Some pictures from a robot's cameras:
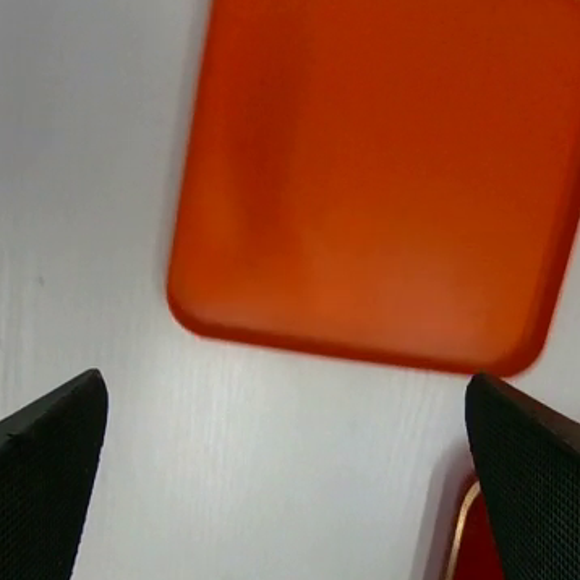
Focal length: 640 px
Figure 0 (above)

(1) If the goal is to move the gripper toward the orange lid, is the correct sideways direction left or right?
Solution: Right
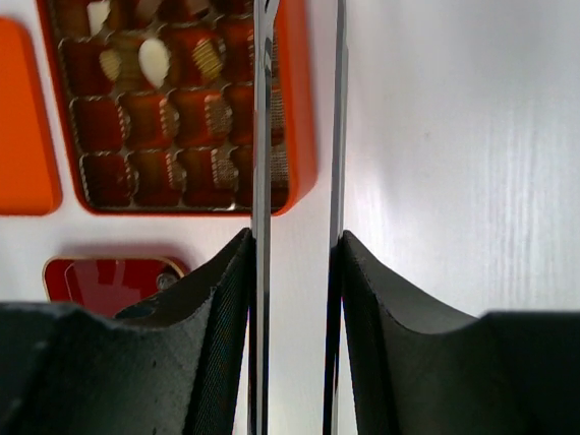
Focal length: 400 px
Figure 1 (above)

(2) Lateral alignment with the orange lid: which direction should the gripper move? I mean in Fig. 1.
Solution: Left
